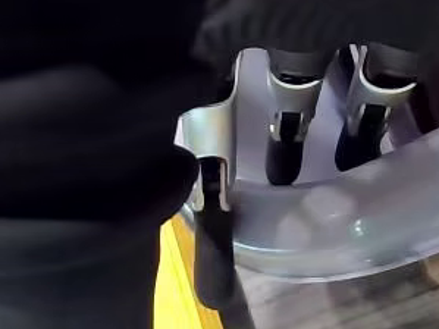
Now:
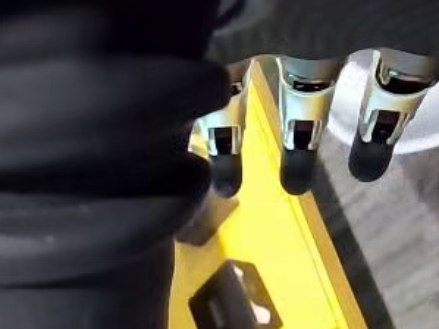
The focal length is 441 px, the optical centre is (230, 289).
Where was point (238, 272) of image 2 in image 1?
hidden
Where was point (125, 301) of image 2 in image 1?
on the gripper
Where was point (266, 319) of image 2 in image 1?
hidden
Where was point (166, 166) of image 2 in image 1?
on the gripper
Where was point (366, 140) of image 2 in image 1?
on the gripper
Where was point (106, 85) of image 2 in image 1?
on the gripper
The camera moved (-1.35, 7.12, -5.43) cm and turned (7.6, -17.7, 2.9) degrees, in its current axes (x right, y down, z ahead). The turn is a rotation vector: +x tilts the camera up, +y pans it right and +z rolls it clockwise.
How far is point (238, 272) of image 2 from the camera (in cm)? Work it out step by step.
In image 1: hidden, so can't triangulate
Estimated depth ~ 63.3 cm
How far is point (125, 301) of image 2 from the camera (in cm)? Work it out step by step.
In image 1: it moves with the camera, so can't triangulate
Estimated depth ~ 7.0 cm
